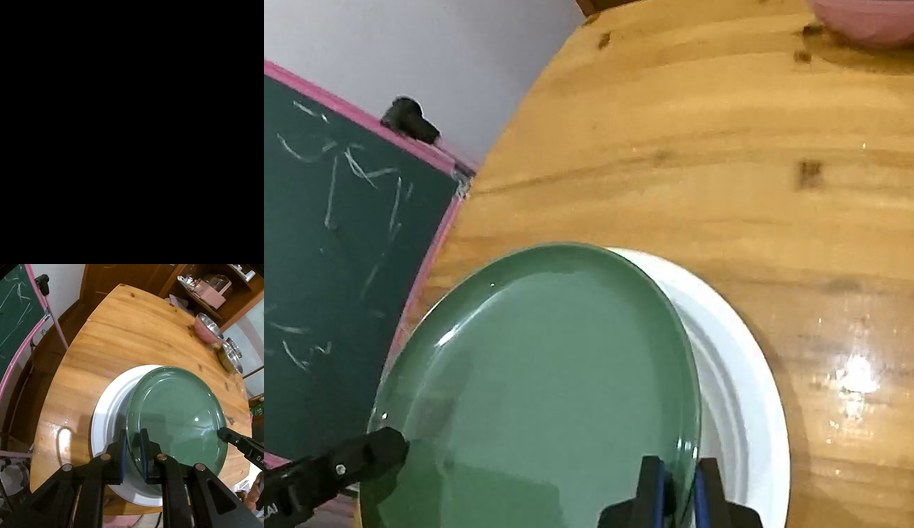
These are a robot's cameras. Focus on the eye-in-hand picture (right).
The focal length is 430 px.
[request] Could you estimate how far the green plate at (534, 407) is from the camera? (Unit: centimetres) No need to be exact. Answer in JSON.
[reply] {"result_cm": 16}
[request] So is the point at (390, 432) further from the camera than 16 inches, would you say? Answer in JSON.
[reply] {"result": false}
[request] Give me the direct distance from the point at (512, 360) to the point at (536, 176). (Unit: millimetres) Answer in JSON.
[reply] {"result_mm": 192}
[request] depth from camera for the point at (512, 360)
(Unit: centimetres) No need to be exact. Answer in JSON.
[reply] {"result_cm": 18}
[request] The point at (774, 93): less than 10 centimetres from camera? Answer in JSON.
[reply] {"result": false}
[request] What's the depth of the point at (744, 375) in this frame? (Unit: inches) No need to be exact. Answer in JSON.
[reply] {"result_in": 6}
